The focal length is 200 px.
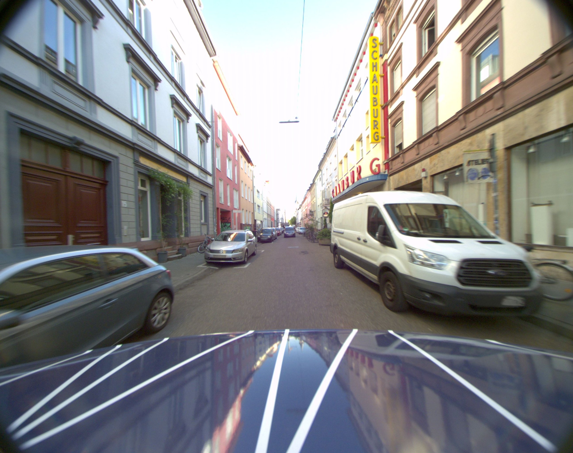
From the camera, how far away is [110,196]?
654 cm

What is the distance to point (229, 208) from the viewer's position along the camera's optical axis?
19174 mm

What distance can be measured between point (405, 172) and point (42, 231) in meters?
13.7

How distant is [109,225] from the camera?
652 centimetres

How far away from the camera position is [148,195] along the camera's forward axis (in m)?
8.58

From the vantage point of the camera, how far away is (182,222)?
11.3 metres

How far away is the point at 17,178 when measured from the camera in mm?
4459

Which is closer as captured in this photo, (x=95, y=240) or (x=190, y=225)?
(x=95, y=240)

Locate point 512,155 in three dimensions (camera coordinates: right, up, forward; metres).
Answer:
(6.19, 2.01, 5.54)

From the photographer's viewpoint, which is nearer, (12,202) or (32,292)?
(32,292)

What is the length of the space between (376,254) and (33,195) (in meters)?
7.95

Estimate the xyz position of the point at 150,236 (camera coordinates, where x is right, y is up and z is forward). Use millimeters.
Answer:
(-5878, -322, 8606)

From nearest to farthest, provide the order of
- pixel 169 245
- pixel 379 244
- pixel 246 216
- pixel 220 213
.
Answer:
1. pixel 379 244
2. pixel 169 245
3. pixel 220 213
4. pixel 246 216

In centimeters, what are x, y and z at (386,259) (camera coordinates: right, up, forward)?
(181, -56, 369)

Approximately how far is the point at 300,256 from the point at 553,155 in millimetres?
9114

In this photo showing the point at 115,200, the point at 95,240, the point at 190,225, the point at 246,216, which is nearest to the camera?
the point at 95,240

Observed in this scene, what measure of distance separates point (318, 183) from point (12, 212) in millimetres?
42046

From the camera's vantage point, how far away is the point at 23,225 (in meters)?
4.57

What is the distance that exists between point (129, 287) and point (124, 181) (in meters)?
6.19

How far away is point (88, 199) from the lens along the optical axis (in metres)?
6.09

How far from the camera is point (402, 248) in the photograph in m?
3.36

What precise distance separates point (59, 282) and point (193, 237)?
10485mm

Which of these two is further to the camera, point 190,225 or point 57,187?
point 190,225
